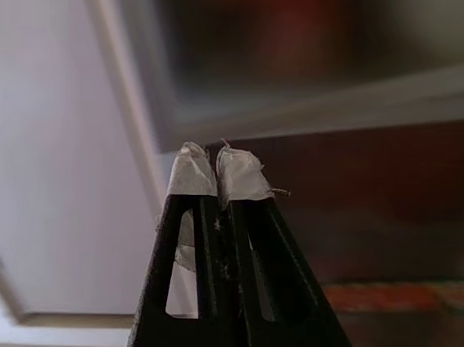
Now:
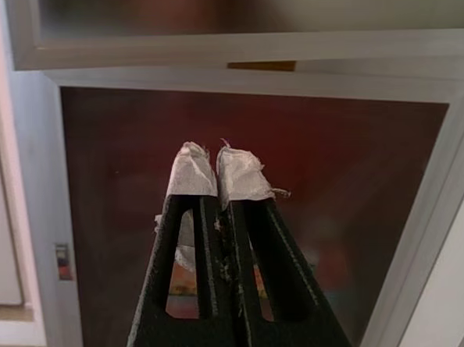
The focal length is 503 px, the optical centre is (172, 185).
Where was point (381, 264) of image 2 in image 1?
out of view
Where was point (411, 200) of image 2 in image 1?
out of view
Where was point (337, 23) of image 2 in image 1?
out of view
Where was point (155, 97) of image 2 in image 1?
[290, 142]
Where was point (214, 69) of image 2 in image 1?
[347, 109]
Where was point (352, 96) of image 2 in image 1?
out of view
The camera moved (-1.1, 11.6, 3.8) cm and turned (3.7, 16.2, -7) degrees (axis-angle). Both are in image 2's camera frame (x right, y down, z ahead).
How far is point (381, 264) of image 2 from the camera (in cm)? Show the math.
Same point in image 1: out of view, so can't triangulate
Depth ≈ 86.1 cm
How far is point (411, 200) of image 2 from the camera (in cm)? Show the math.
Same point in image 1: out of view, so can't triangulate
Depth ≈ 77.9 cm
